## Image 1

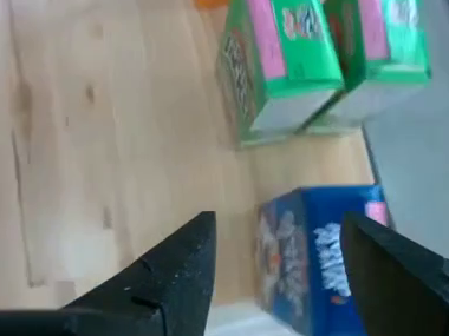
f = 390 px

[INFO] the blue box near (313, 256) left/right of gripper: right
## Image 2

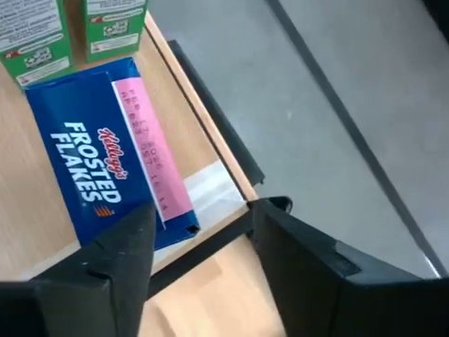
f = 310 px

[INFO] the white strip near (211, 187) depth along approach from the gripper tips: 12.9cm
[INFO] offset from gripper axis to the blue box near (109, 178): left 3.7cm / up 1.3cm
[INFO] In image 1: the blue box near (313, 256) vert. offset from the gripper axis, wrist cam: down 4.5cm
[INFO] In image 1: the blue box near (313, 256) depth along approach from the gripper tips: 5.5cm
